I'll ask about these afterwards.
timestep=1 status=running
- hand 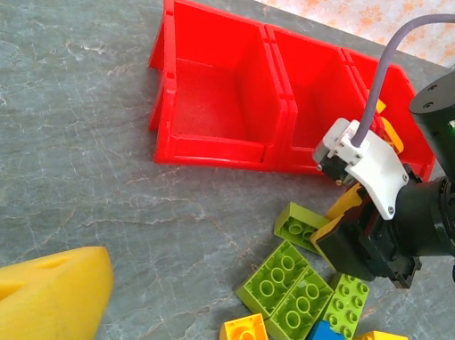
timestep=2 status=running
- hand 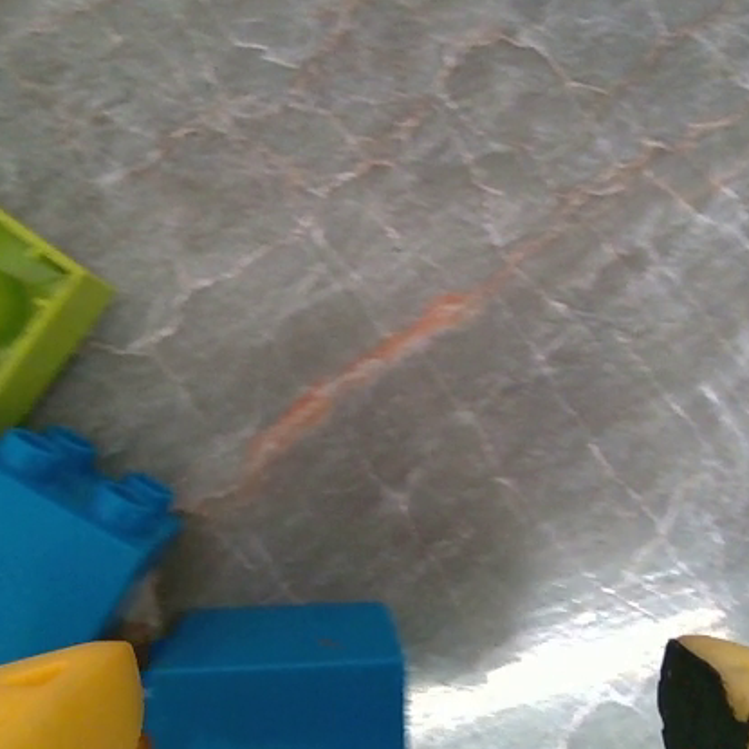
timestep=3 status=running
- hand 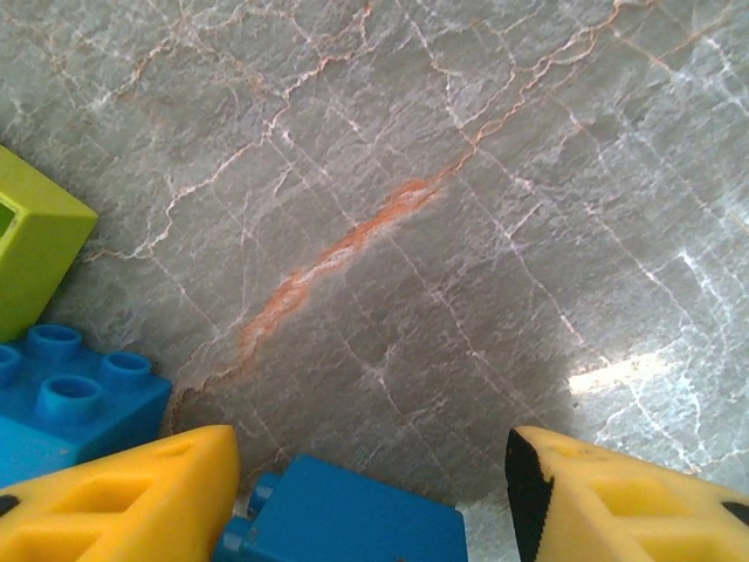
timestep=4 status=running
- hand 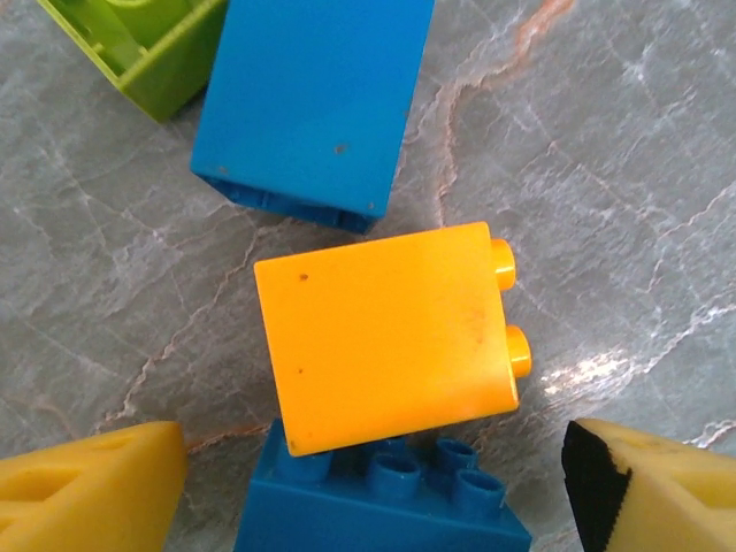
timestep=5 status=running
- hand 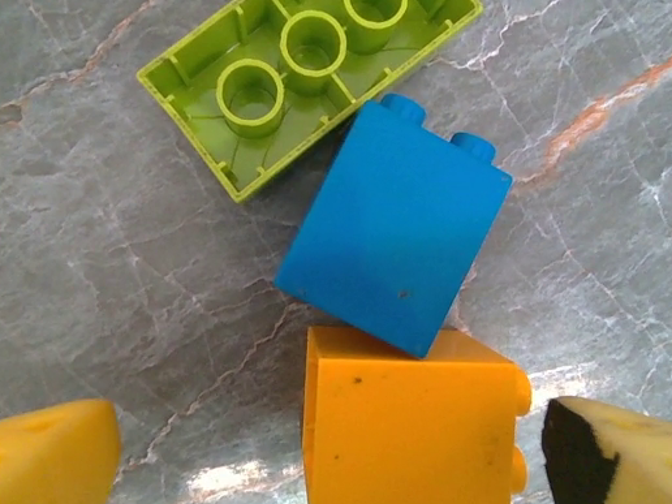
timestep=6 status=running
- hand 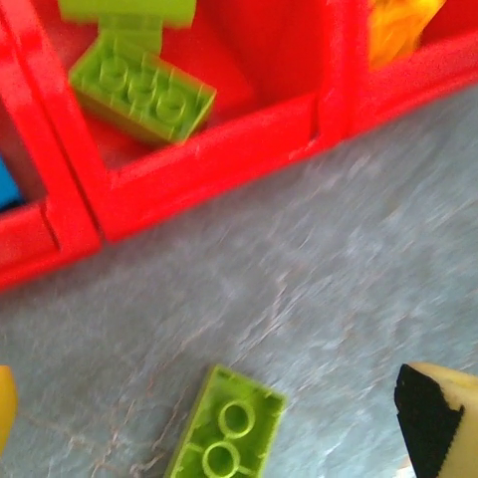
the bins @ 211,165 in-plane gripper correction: Right 0.1 in, up 1.1 in.
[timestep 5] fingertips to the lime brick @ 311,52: 3.2 in.
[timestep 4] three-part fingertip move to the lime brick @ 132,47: Left 1.8 in, up 2.9 in, forward 1.0 in.
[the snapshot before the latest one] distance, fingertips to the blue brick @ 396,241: 1.4 in.
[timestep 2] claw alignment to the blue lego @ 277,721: Left 0.7 in, down 0.6 in.
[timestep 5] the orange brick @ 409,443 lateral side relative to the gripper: Right.
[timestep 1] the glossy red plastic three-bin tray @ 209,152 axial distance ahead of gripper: 8.5 in.
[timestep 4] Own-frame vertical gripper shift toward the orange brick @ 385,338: Up.
